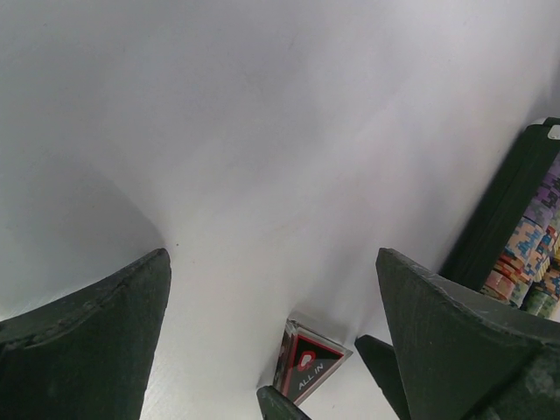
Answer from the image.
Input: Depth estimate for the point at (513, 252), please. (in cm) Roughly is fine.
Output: 30 centimetres.
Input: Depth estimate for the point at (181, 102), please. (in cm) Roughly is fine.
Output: 14 centimetres.
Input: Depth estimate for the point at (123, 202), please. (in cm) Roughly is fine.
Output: 13 centimetres.
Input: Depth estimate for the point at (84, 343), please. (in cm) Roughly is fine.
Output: 8 centimetres.
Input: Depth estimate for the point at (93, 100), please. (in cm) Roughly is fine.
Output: 12 centimetres.
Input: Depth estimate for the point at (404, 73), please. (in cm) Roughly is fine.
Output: 21 centimetres.
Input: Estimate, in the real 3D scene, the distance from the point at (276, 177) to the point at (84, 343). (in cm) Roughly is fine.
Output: 11 centimetres.
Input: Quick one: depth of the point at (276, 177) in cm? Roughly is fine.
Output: 18 centimetres.
